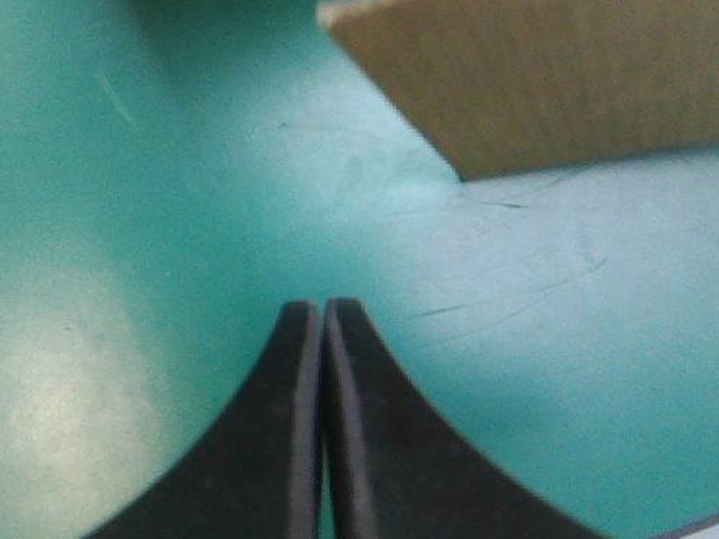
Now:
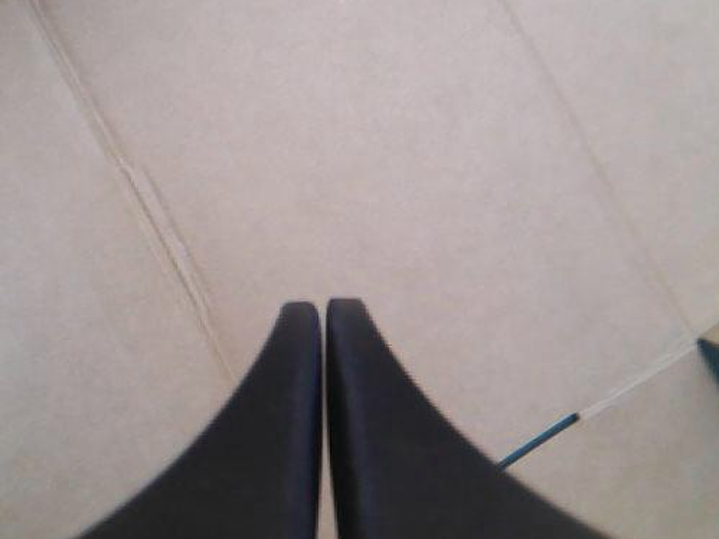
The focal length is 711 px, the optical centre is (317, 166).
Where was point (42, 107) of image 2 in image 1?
out of view
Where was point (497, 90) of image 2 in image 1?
out of view
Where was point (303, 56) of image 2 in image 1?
out of view
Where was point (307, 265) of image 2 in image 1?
out of view
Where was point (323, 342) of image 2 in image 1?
on the gripper
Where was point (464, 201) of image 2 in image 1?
out of view
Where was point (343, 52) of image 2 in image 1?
out of view
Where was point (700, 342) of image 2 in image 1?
out of view
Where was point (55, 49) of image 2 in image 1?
out of view
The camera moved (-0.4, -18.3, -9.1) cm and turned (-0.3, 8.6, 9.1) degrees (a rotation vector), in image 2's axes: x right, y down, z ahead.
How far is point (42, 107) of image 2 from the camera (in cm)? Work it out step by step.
Same point in image 1: out of view, so can't triangulate
Estimated depth ~ 29.0 cm
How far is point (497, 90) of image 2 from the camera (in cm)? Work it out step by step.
Same point in image 1: out of view, so can't triangulate
Estimated depth ~ 30.6 cm
